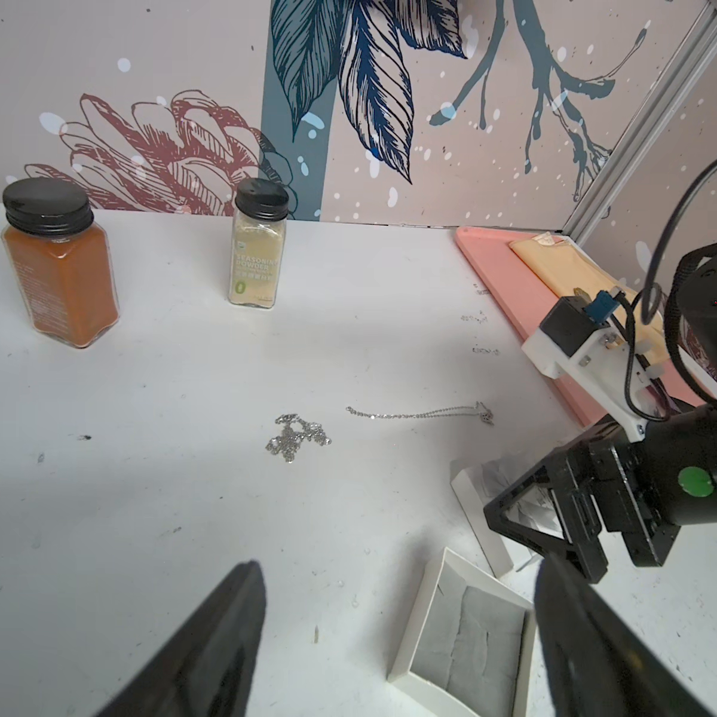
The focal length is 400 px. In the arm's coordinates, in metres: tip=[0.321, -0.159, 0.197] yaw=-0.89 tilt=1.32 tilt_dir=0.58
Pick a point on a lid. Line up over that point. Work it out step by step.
Lid: pixel (45, 205)
Going straight down, the gripper lands at: (282, 714)
Offset right in the picture ~ -0.203 m
Offset up in the picture ~ 0.203 m
Picture right, in the arm's axes = (cos(yaw), sin(yaw)) = (cos(-0.89), sin(-0.89)) = (0.629, -0.777)
Picture up, in the arm's axes = (-sin(yaw), cos(yaw)) = (0.777, 0.629)
Move = offset right * picture right + offset up * picture up = -0.203 * (0.629, -0.777) + 0.203 * (0.777, 0.629) = (0.030, 0.285) m
Goal = tip + move = (0.321, -0.159) + (0.030, 0.285) = (0.351, 0.126) m
Length of the move = sqrt(0.030**2 + 0.285**2) = 0.287 m
Lined up before moving (within 0.02 m)? 0.287 >= 0.02, so no
